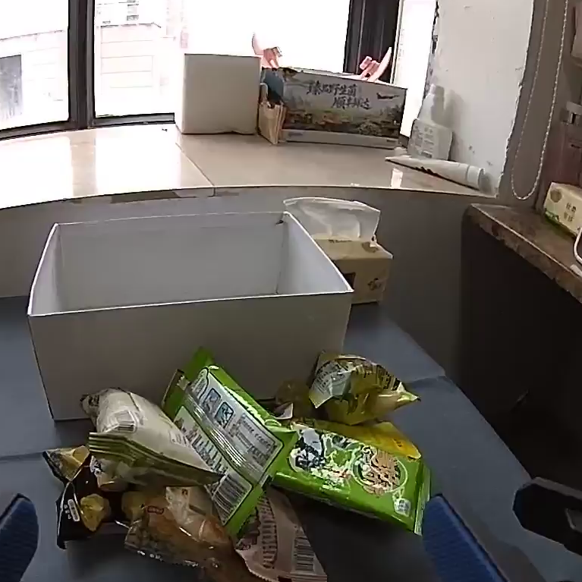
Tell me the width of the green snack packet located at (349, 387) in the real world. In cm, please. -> 5.8
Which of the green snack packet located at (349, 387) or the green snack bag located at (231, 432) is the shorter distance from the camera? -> green snack bag
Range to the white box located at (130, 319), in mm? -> 377
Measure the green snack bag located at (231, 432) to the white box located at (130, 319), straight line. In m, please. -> 0.133
